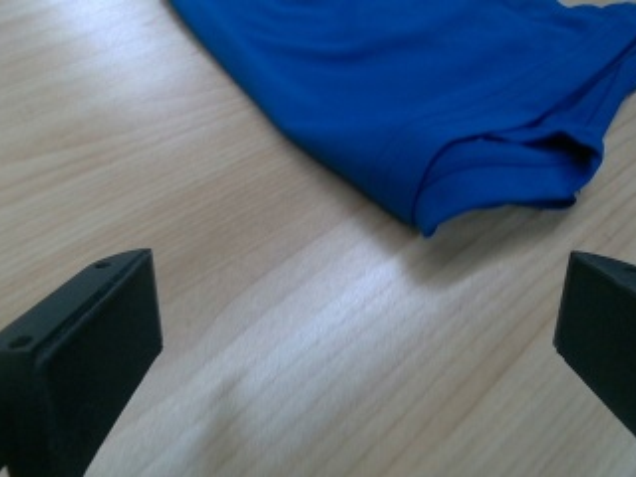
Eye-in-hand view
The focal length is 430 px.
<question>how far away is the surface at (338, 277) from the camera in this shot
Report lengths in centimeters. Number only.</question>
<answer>15.3</answer>
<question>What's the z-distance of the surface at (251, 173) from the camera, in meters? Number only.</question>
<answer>0.176</answer>
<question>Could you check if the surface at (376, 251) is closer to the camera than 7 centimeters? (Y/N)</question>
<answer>N</answer>
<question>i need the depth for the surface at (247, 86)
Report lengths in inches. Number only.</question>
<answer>7.9</answer>
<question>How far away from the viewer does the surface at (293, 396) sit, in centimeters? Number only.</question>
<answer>13.2</answer>
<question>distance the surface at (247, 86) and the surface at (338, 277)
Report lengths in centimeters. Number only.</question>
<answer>10.4</answer>
